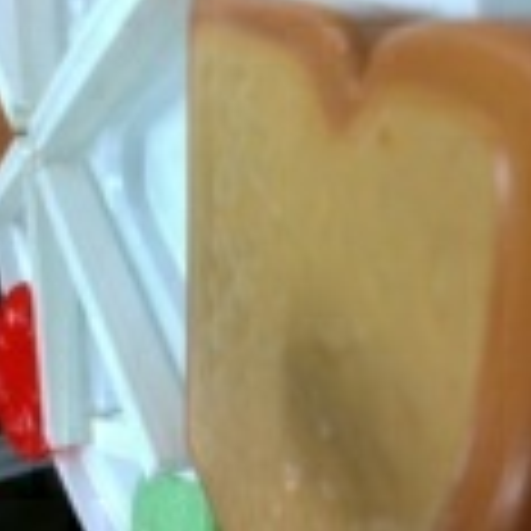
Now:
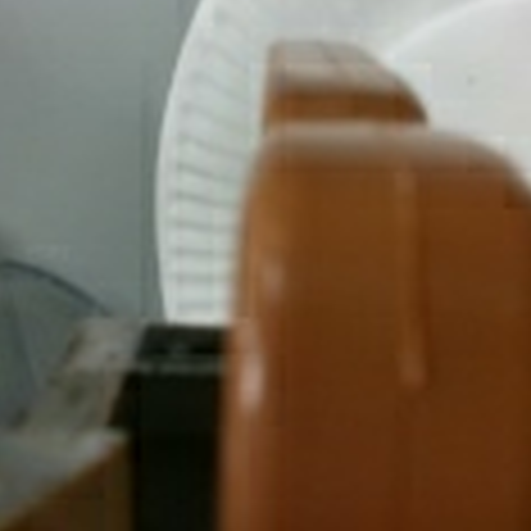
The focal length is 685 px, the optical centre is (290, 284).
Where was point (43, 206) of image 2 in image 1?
out of view
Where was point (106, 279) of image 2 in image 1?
out of view
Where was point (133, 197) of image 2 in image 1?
out of view
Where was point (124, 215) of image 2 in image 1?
out of view
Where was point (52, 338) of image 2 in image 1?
out of view
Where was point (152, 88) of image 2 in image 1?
out of view
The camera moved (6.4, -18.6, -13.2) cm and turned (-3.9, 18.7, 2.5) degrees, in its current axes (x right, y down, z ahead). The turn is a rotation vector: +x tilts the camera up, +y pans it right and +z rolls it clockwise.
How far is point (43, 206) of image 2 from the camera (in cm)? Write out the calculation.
Same point in image 1: out of view, so can't triangulate
Estimated depth ≈ 27.5 cm
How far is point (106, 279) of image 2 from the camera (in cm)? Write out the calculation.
Same point in image 1: out of view, so can't triangulate
Estimated depth ≈ 27.1 cm
